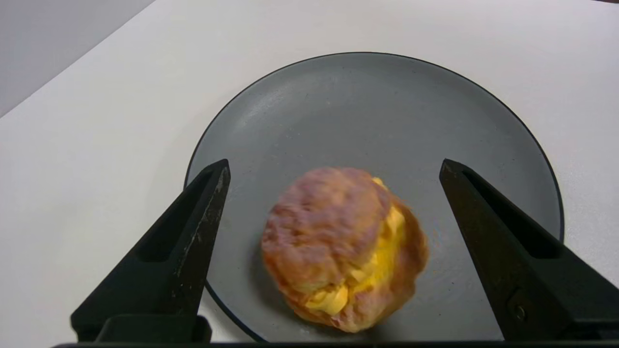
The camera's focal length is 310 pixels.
Depth of point column 340, row 191 from the viewer? A rough figure will do.
14 cm
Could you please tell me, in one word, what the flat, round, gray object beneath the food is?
Plate
Is point column 25, row 171 less than 12 cm away from where the picture was taken?
no
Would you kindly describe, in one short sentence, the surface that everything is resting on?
Everything is resting on a plain, white, smooth surface.
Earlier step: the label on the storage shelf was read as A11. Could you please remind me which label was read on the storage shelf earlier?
Shelf label A11
What's the depth of point column 345, row 97 in this frame? A rough figure will do.
25 cm
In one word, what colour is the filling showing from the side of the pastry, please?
Yellow
Relative to the camera, is the golden-brown cream puff at column 338, row 241 farther off than the gray plate at column 387, row 106?
no
